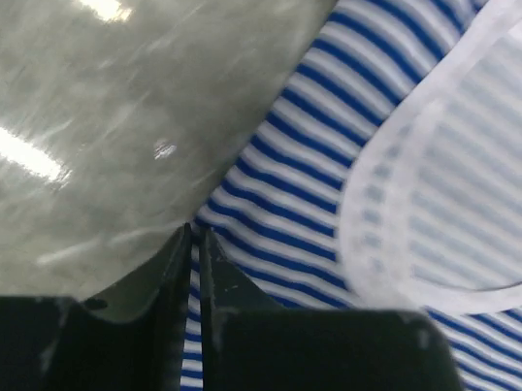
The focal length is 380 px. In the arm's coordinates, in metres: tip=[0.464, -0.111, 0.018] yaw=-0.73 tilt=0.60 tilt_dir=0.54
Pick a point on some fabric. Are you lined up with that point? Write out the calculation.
Fabric: pixel (407, 8)
Where the gripper would land if lowered vertically: (193, 231)
Offset right in the image ≈ 0.078 m
Offset up in the image ≈ 0.084 m
Image right, in the arm's axes = (cos(yaw), sin(yaw)) = (cos(-0.73), sin(-0.73)) = (0.745, -0.667)
Image up, in the arm's axes = (-sin(yaw), cos(yaw)) = (0.667, 0.745)
Move = offset right · image right + offset up · image up = 0.078 · (0.745, -0.667) + 0.084 · (0.667, 0.745) = (0.114, 0.011) m
New position = tip + move = (0.464, -0.111) + (0.114, 0.011) = (0.578, -0.100) m
Distance to move = √(0.114² + 0.011²) = 0.115 m
Lined up (within 0.02 m)? 0.115 ≥ 0.02, so no
